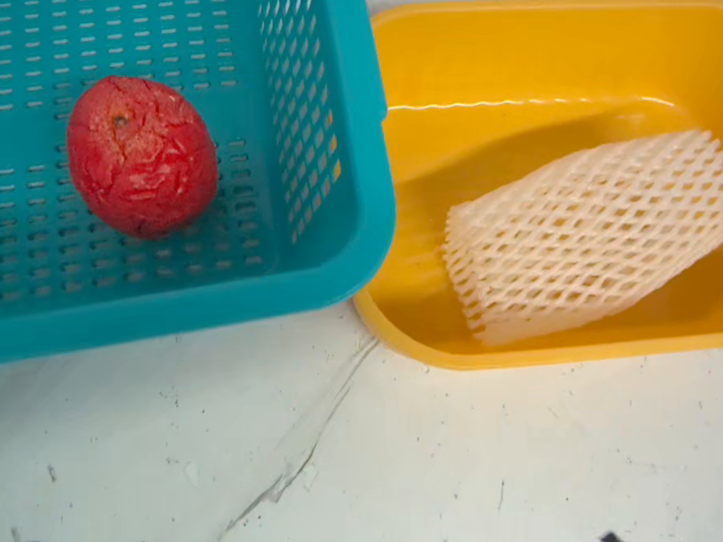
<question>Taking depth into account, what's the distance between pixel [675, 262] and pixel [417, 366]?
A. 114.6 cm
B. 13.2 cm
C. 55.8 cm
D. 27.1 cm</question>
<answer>B</answer>
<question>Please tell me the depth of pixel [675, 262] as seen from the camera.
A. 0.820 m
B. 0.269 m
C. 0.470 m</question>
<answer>B</answer>
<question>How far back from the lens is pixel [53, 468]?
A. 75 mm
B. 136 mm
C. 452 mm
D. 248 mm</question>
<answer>D</answer>
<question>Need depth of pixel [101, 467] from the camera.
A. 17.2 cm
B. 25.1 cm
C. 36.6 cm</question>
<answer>B</answer>
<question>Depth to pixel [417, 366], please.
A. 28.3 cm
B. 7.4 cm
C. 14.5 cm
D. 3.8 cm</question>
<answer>A</answer>
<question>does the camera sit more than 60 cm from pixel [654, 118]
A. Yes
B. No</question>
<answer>B</answer>
